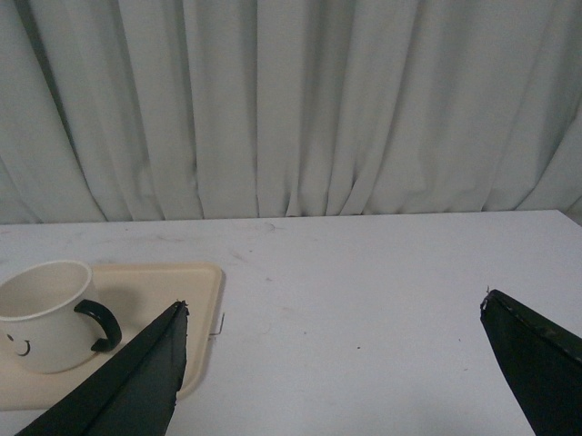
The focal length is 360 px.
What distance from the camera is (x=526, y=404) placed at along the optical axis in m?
0.084

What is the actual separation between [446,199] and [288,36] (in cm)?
39.4

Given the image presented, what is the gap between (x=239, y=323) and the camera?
45.1cm

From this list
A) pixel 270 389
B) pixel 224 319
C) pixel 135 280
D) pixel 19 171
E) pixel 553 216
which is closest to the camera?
pixel 270 389

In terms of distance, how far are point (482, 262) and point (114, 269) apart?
0.554 metres

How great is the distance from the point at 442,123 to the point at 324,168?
0.196 meters

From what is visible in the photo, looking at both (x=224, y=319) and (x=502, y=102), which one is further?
(x=502, y=102)

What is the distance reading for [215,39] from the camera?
18.51 inches

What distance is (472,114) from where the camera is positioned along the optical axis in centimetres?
55.1

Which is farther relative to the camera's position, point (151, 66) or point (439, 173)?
point (439, 173)

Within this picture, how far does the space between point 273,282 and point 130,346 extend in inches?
17.52

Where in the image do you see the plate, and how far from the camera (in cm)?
(195,282), 51.4 cm

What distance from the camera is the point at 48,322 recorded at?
1.132ft

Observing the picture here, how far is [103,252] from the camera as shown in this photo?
0.583m

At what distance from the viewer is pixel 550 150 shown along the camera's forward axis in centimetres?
60.9

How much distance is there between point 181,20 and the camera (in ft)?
1.513

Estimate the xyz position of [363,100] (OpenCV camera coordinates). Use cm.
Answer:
(10.4, -17.7, 52.4)

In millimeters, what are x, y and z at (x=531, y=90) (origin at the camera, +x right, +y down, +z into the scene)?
(363, -200, 541)
